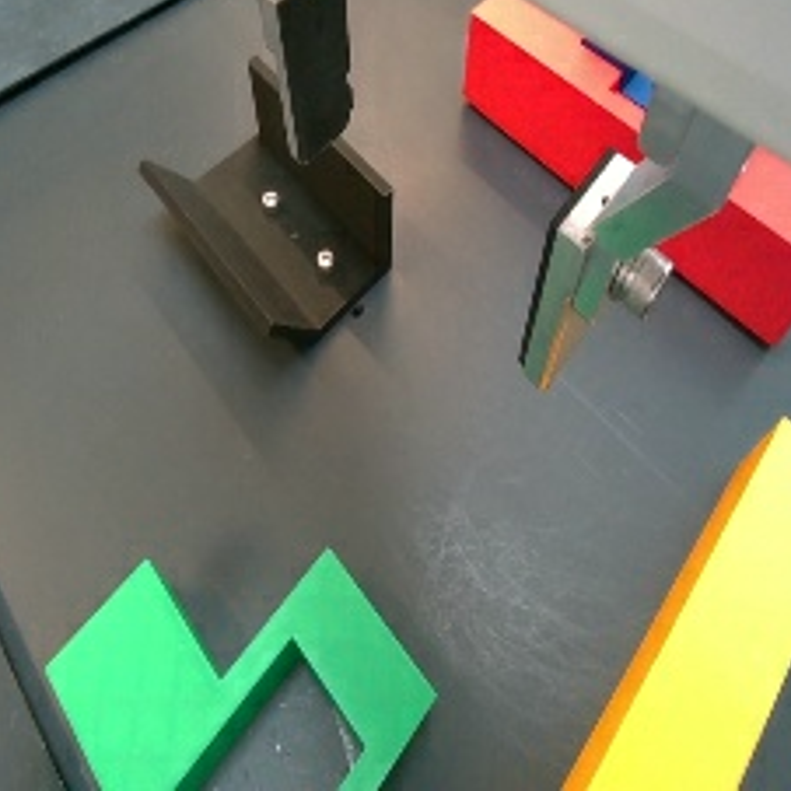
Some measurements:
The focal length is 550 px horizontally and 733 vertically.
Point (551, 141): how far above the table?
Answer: about 1.7 centimeters
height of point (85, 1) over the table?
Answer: about 2.0 centimeters
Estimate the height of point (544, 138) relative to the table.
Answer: about 1.7 centimeters
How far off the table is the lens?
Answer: about 25.3 centimeters
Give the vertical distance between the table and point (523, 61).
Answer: about 4.7 centimeters
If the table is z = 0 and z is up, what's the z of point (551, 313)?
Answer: about 15.2 centimeters
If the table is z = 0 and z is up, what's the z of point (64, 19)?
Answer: about 1.7 centimeters
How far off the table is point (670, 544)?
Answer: about 0.0 centimeters
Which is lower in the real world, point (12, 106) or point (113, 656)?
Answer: point (12, 106)
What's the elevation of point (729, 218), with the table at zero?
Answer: about 4.6 centimeters
